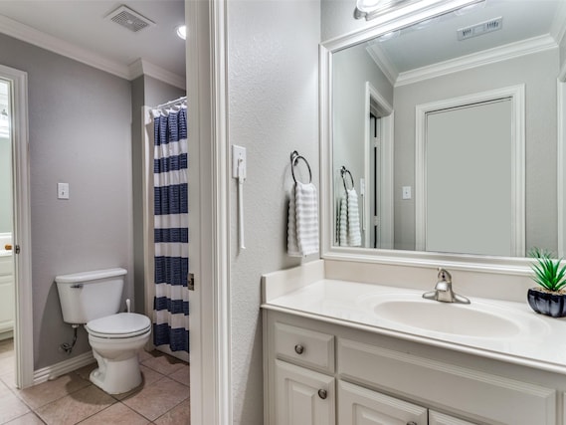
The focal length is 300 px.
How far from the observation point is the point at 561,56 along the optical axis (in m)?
1.16

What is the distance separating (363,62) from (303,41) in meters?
0.32

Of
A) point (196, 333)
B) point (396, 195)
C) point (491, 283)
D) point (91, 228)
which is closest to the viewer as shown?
point (196, 333)

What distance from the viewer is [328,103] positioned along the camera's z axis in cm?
162

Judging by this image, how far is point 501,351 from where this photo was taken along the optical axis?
780 millimetres

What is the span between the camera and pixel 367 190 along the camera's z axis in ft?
5.17

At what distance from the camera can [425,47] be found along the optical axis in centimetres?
140

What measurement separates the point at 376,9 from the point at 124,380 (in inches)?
97.3

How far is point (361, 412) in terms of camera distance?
3.15 ft

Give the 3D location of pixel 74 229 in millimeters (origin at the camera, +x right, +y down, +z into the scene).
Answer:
(-1497, 121, 2096)

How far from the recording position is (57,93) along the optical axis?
2.02 m

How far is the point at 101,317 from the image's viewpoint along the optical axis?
209cm

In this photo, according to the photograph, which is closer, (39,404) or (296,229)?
(296,229)

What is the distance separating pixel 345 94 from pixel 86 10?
1582 mm

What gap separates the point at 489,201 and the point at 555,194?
0.20 meters

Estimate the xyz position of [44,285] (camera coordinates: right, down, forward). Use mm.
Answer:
(-1585, 481, 1934)

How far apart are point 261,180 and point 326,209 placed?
0.54 meters

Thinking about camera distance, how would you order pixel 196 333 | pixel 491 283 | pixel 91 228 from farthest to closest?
1. pixel 91 228
2. pixel 491 283
3. pixel 196 333

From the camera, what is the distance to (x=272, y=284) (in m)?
1.21

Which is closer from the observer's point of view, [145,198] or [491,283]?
[491,283]

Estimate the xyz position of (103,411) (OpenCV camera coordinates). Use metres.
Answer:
(-0.99, 1.10, 1.63)

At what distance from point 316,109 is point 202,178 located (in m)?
0.87
